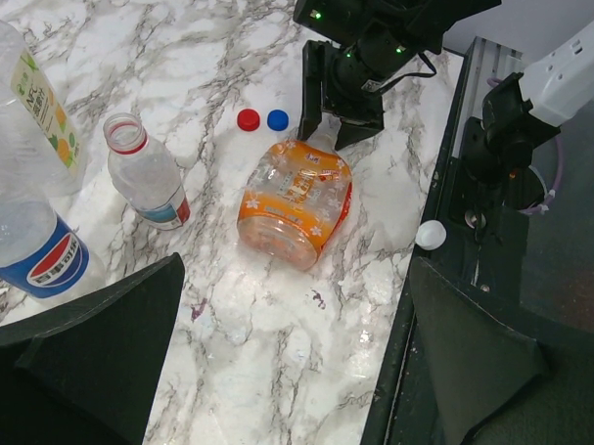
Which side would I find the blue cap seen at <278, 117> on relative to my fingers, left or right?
The answer is left.
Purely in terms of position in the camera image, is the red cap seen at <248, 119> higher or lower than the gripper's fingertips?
In the camera image, the red cap seen at <248, 119> appears higher than the gripper's fingertips.
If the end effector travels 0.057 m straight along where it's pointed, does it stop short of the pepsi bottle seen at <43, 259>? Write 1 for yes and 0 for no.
1
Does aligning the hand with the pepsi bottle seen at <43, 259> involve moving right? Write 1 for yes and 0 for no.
0
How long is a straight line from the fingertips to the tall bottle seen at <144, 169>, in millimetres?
242 mm.
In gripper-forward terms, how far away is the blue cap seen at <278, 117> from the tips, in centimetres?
37.6 cm more.
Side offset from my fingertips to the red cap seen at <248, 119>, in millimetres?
Probably 84 mm to the left.
